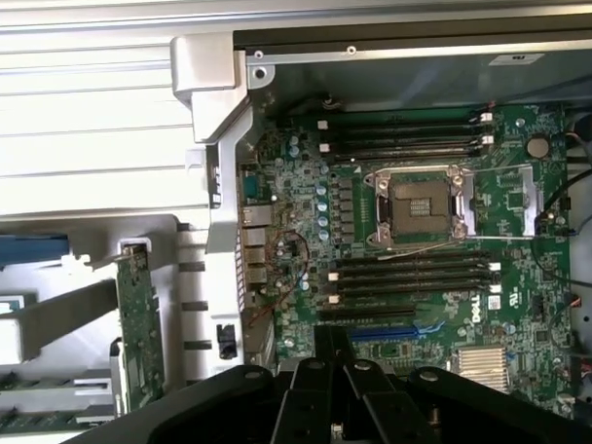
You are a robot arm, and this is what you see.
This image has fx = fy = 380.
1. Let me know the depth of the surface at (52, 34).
14.9 inches
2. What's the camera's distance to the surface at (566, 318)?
14.1 inches
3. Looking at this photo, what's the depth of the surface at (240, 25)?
14.7 inches
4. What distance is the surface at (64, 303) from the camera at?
11.6 inches
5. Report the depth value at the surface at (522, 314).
14.2 inches
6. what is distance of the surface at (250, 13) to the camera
14.7 inches
